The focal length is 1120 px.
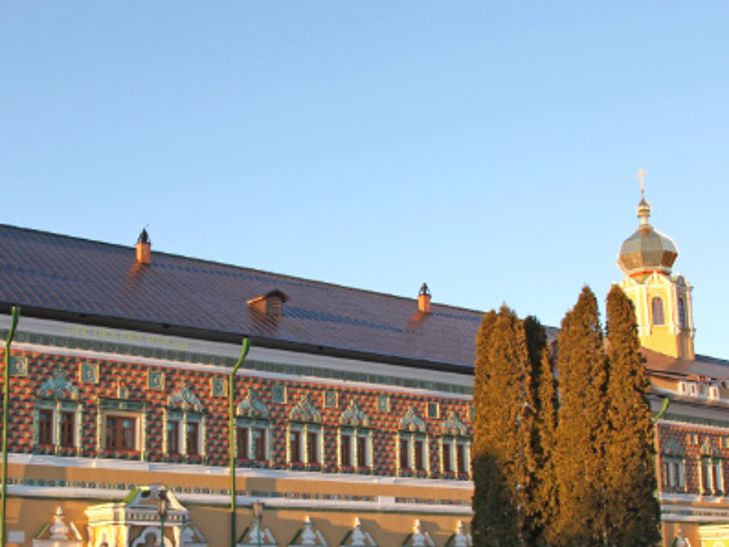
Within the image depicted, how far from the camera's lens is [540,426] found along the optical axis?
26.2 m

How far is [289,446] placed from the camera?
35.4 metres

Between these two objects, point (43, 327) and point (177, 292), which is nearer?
point (43, 327)

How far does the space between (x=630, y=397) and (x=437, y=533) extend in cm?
1520

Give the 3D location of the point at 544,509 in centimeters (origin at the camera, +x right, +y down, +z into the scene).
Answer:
(406, 536, 2560)

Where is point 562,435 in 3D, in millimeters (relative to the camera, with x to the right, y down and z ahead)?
(4411, 3656, 25492)

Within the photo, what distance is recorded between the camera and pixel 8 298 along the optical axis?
30.1m

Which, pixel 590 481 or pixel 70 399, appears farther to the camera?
pixel 70 399

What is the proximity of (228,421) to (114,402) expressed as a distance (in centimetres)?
400

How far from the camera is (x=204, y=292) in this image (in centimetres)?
3728

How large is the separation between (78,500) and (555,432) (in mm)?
13263

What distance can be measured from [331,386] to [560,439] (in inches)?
497

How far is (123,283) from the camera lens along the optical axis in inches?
1378

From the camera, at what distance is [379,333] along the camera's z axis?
40.6 m

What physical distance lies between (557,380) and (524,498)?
13.9 feet

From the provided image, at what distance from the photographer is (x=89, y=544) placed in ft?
98.2

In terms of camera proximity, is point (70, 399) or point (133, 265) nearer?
point (70, 399)

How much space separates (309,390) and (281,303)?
12.0ft

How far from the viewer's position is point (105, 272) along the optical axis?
35245 mm

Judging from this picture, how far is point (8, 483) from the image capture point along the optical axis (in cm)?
2880

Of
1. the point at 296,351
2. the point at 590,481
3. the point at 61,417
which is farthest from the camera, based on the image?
the point at 296,351

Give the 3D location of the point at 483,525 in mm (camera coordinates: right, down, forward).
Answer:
(2780, 5886, 26130)

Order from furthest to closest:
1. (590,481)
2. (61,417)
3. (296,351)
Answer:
(296,351), (61,417), (590,481)
